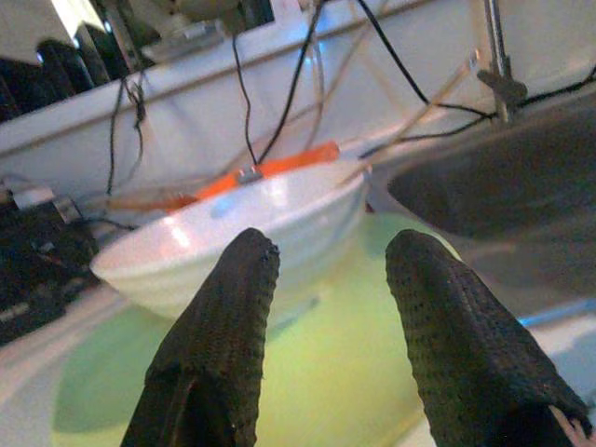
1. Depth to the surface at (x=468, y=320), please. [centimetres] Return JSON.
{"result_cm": 6.4}
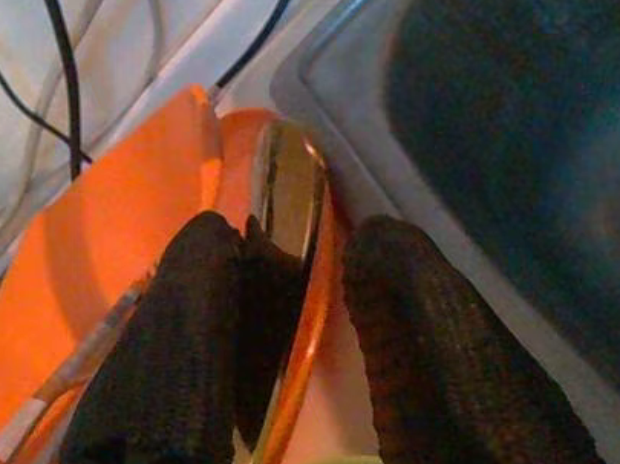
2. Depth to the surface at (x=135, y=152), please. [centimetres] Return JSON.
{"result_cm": 28.6}
